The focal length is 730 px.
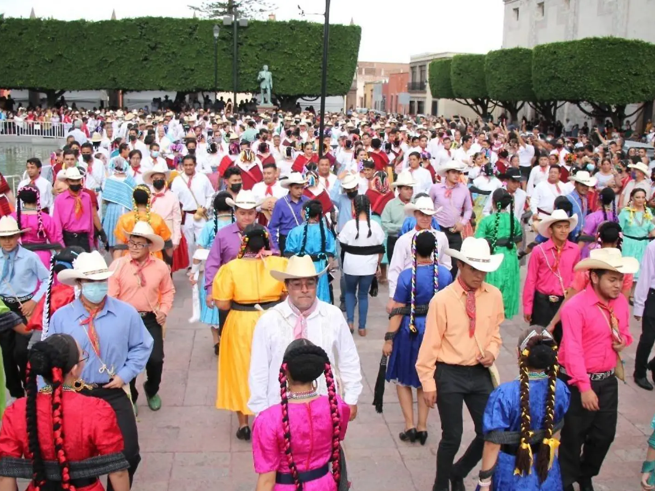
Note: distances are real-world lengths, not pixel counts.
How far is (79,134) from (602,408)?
59.6 ft

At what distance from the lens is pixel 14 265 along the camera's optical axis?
20.5 feet

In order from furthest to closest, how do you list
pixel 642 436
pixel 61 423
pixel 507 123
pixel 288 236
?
pixel 507 123 → pixel 288 236 → pixel 642 436 → pixel 61 423

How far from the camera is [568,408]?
15.1 ft

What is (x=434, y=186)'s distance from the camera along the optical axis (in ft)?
32.6

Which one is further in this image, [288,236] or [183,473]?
[288,236]

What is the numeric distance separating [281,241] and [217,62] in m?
39.5

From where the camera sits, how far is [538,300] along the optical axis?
690cm

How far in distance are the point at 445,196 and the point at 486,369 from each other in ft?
17.3

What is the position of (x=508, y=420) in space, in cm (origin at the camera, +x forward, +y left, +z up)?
(384, -95, -92)

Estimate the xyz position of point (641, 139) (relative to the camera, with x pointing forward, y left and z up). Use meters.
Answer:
(29.55, -12.69, 4.27)

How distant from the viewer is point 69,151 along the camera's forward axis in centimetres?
1167

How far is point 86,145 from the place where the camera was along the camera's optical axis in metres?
13.5

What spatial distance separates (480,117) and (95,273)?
47306mm

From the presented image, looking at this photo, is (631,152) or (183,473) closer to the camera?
(183,473)

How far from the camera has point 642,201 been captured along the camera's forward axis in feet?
31.0

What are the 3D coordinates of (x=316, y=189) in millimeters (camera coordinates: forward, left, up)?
(9944, 148, 763)

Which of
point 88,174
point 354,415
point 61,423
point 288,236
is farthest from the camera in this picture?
point 88,174

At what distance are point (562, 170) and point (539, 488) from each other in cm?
921

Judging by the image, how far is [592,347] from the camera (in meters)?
4.81

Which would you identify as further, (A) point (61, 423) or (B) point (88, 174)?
(B) point (88, 174)

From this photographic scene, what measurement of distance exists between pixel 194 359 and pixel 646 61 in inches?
1059

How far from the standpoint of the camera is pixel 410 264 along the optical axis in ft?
20.8
